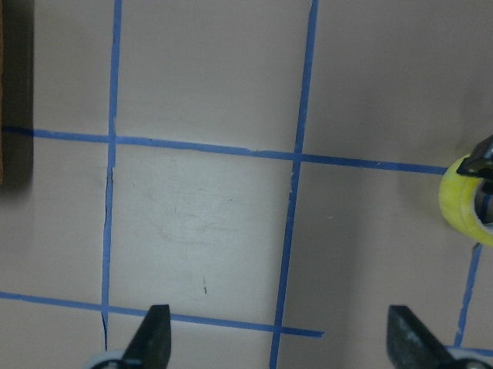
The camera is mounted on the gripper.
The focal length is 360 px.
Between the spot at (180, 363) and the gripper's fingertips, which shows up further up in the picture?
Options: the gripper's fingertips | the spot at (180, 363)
the gripper's fingertips
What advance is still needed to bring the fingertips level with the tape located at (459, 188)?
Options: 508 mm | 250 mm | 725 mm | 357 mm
250 mm
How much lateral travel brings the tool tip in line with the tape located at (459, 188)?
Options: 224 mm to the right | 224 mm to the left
224 mm to the right
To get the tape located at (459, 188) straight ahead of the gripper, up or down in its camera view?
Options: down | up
up
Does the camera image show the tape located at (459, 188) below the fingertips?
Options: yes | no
no
